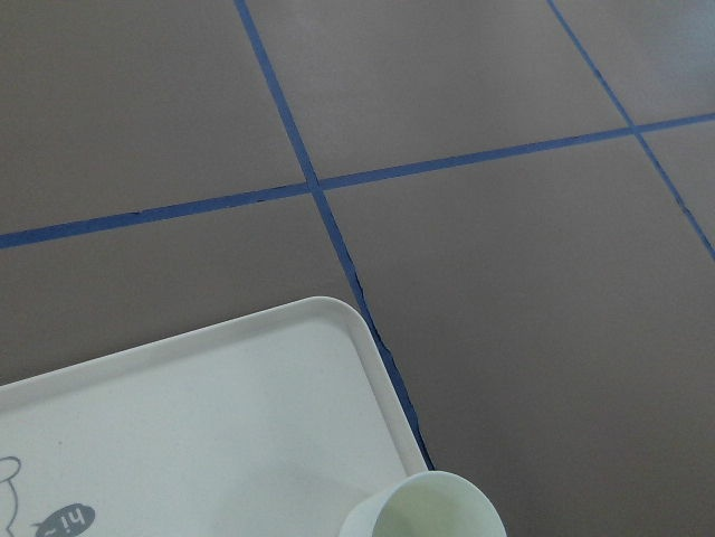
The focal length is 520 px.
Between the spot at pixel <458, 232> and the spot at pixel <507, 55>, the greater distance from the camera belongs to the spot at pixel <507, 55>.
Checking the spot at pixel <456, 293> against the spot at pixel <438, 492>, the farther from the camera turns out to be the spot at pixel <456, 293>.
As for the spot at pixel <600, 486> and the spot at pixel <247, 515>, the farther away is the spot at pixel <600, 486>.
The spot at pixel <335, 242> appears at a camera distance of 40 cm.
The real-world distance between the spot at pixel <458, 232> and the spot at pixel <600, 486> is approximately 22 cm.
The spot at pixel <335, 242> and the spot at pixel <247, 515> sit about 20 cm from each other.
